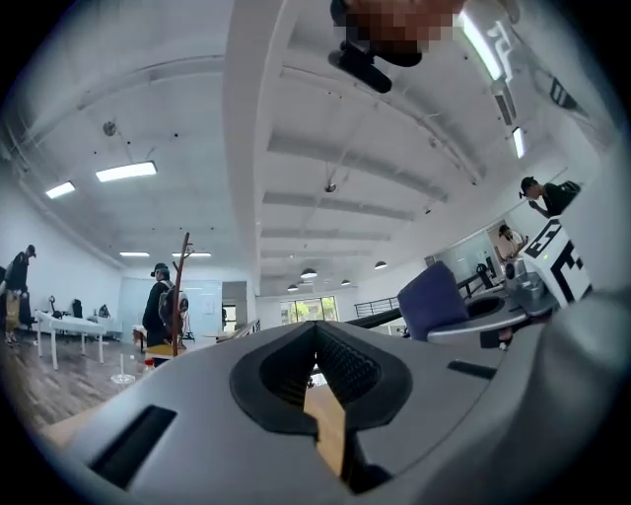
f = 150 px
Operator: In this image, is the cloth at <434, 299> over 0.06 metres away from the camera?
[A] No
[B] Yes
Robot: B
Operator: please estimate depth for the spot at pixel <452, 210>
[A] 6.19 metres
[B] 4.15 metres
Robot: B
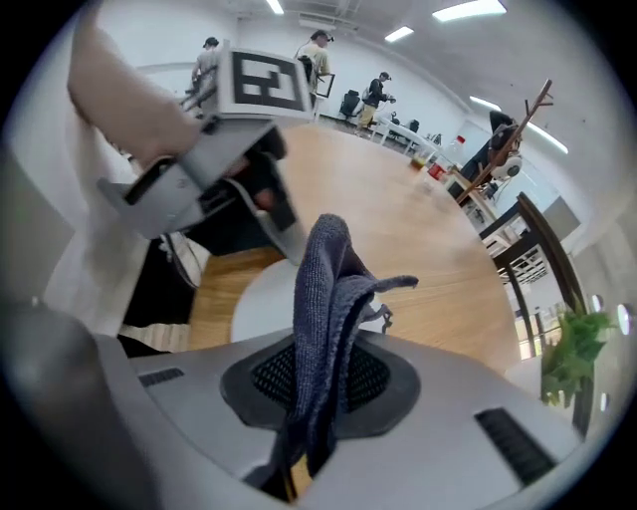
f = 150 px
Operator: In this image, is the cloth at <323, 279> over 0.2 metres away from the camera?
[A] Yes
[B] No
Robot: B
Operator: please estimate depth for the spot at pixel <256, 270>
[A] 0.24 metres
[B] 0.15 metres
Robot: B
